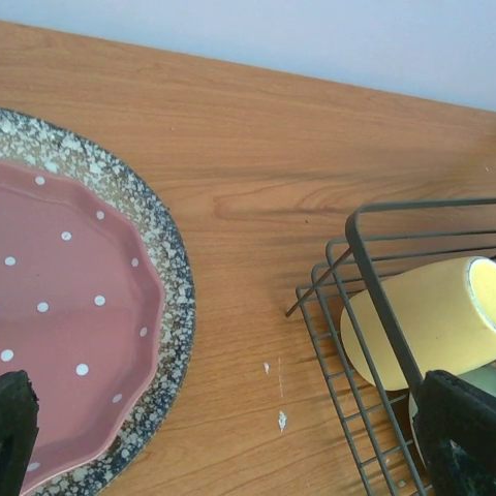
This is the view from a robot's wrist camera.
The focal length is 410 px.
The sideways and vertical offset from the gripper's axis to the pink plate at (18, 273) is 12.5 cm to the left and 4.5 cm down.
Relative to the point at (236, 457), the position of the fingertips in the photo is higher.
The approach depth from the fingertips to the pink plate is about 14.4 cm.
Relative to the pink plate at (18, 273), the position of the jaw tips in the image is lower.
